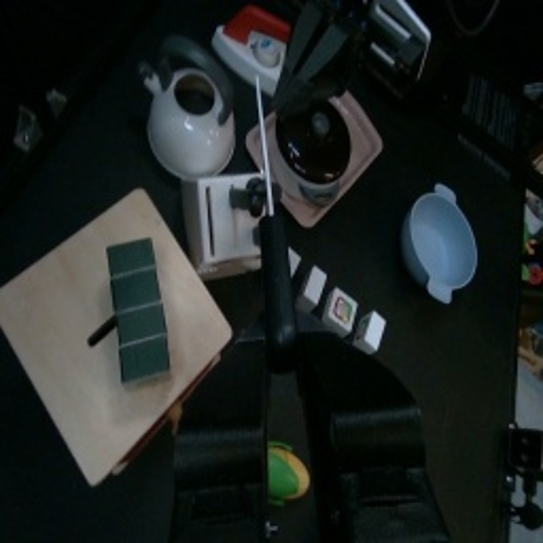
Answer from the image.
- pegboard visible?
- no
- what depth is point <117, 79> at
- approximately 0.466 metres
- Need depth of the white kettle from the camera. (Use unknown if it's out of view.)
- approximately 0.414 metres
- Compare the depth of point <493, 92> and point <236, 482>; which is closer to the camera?
- point <236, 482>
- Can you see a pale blue bowl?
- yes
